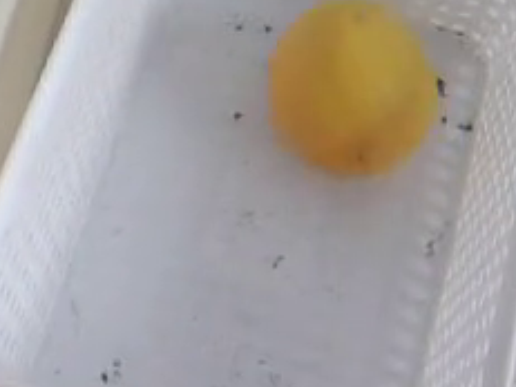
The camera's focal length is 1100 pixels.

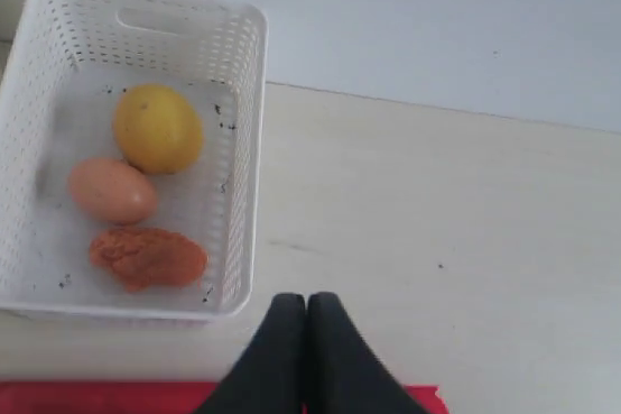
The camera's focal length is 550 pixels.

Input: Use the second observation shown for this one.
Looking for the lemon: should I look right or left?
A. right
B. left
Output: B. left
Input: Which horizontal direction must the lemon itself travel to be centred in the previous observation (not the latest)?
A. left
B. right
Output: A. left
